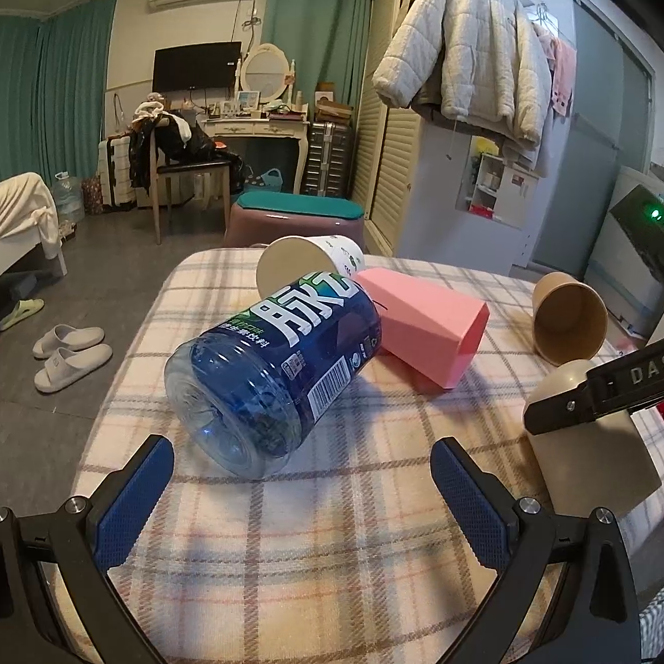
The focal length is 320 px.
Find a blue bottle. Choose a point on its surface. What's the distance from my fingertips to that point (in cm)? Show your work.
Where the fingertips would meet: pixel (300, 431), depth ≈ 13.1 cm
Blue bottle: pixel (249, 388), depth ≈ 11.3 cm
Ahead = object depth − fingertip depth = 11.3 − 13.1 = -1.8 cm
Right of the fingertips ≈ -1.9 cm
Down from the fingertips ≈ -2.1 cm
Total distance = √(ahead² + right² + down²) = √((-1.8)² + (-1.9)² + (-2.1)²) = 3.4 cm
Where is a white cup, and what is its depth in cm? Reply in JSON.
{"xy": [291, 256], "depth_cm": 21.8}
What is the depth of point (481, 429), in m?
0.181
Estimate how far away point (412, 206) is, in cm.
108.7
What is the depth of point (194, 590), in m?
0.100
